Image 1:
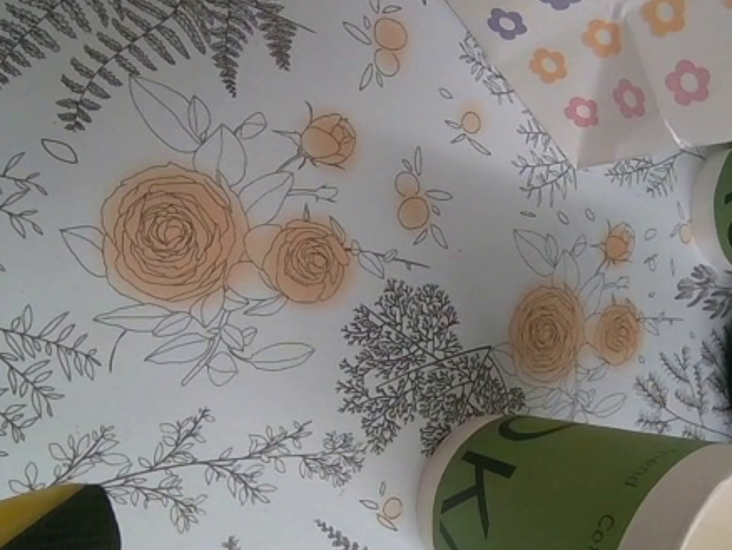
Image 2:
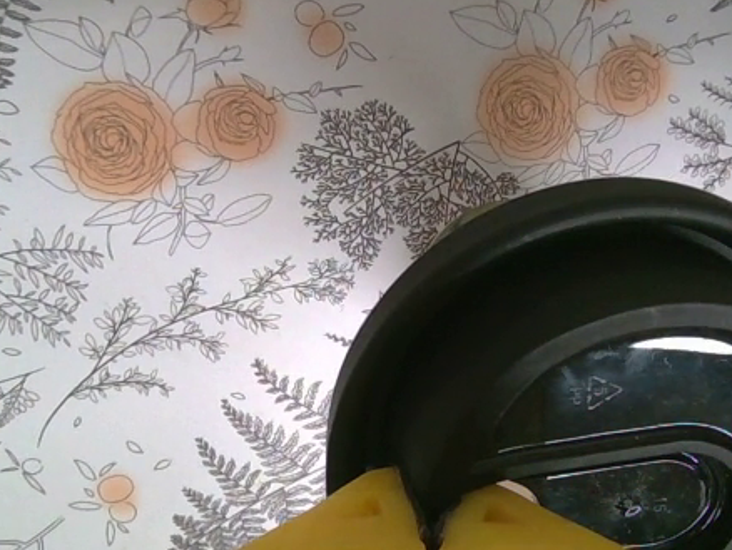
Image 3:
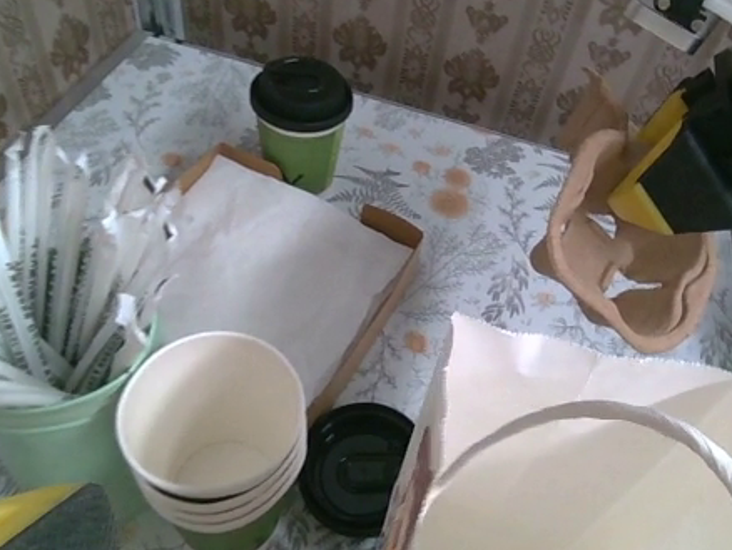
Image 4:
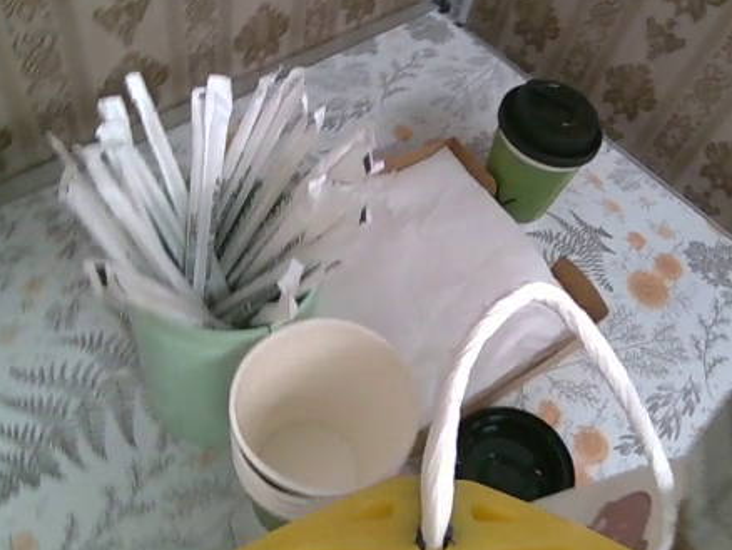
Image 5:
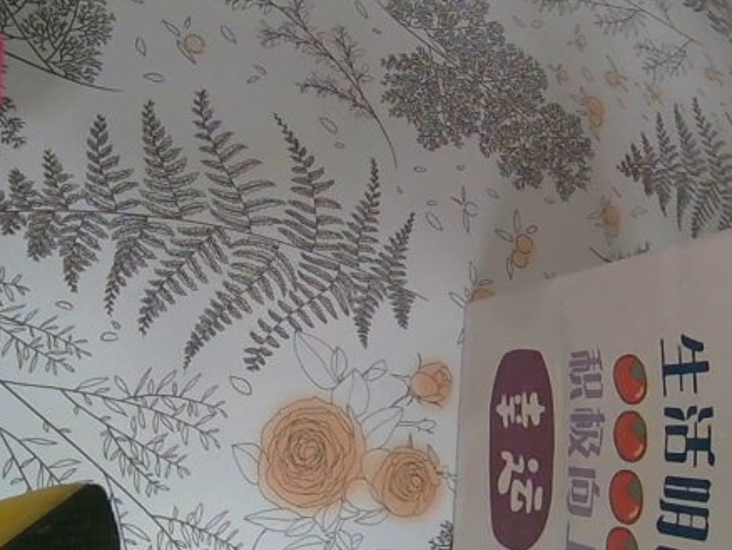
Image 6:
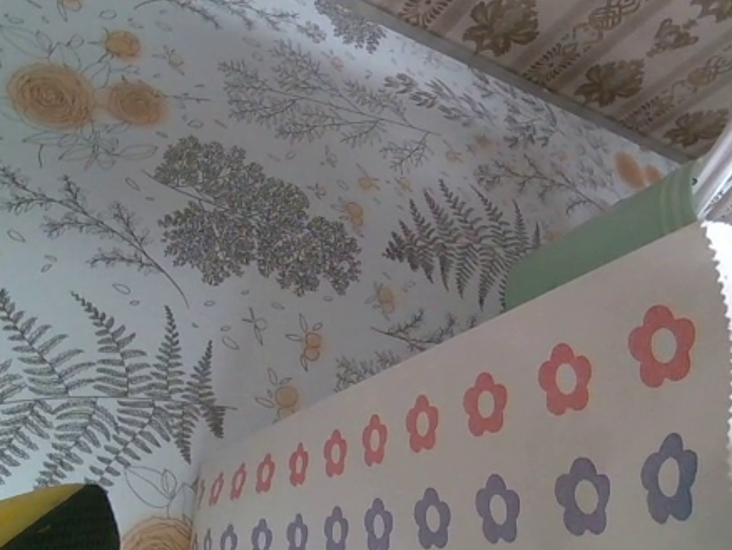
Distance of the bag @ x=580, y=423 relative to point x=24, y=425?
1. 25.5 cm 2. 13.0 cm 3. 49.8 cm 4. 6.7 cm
1. 25.5 cm

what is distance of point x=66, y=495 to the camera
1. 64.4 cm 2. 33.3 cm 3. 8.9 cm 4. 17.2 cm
3. 8.9 cm

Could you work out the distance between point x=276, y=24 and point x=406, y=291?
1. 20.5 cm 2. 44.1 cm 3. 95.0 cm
1. 20.5 cm

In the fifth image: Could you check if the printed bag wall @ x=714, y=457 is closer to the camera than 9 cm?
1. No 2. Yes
1. No

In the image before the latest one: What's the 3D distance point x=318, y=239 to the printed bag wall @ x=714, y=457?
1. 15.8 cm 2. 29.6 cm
1. 15.8 cm

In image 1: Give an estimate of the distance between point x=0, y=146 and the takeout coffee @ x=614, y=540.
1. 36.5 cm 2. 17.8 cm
2. 17.8 cm

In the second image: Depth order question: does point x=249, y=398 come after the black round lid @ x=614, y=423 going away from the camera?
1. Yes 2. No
1. Yes

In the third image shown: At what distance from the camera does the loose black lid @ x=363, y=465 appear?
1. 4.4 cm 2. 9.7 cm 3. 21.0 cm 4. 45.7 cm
4. 45.7 cm

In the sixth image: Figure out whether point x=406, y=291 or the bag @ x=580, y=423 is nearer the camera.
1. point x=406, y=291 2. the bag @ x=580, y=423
2. the bag @ x=580, y=423

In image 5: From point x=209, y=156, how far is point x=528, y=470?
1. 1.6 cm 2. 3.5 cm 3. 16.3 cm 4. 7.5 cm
3. 16.3 cm

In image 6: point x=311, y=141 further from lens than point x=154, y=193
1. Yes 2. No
1. Yes

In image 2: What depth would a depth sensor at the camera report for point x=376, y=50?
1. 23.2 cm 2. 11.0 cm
1. 23.2 cm

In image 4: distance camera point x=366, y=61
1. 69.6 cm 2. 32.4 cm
1. 69.6 cm

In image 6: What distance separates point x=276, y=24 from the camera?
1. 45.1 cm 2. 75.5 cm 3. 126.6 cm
1. 45.1 cm

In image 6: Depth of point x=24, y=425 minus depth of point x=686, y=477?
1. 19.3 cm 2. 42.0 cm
1. 19.3 cm

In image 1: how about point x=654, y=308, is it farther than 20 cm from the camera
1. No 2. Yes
2. Yes

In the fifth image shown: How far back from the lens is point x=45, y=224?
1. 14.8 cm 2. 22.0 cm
2. 22.0 cm

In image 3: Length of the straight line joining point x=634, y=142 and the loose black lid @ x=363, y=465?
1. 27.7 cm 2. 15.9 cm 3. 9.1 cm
1. 27.7 cm

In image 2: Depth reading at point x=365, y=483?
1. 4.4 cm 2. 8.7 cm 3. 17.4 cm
2. 8.7 cm

